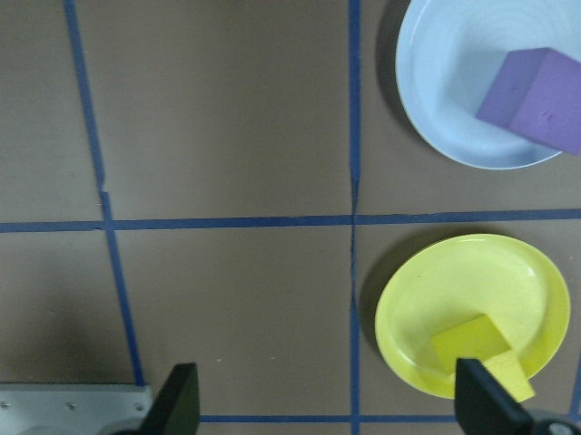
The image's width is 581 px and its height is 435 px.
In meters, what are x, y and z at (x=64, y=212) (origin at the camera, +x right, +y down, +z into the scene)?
(-0.232, -0.004, 0.422)

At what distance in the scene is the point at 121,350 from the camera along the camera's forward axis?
46.6cm

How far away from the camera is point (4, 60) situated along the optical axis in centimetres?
37.7

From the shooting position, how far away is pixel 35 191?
0.417 meters

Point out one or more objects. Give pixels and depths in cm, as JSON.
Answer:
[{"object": "pale blue plate", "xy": [445, 100], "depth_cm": 36.5}, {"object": "yellow plate", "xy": [473, 299], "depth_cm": 42.2}, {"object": "purple cube", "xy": [536, 94], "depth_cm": 30.2}, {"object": "yellow cube", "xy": [478, 349], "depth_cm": 39.7}]

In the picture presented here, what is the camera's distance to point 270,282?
431mm

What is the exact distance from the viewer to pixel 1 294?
457mm

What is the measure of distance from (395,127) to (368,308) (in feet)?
0.609

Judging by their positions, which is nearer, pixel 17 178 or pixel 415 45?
pixel 415 45

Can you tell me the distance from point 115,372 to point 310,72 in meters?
0.390

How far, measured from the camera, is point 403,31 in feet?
1.124

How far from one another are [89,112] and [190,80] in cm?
10.1

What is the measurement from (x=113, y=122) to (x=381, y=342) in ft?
1.115

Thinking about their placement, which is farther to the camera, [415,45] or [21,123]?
[21,123]

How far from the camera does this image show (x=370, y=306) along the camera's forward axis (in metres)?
0.434

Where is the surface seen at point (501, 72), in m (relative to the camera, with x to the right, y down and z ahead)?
(0.172, -0.120, 0.348)

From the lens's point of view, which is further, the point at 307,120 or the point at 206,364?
the point at 206,364

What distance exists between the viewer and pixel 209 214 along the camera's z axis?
411 millimetres
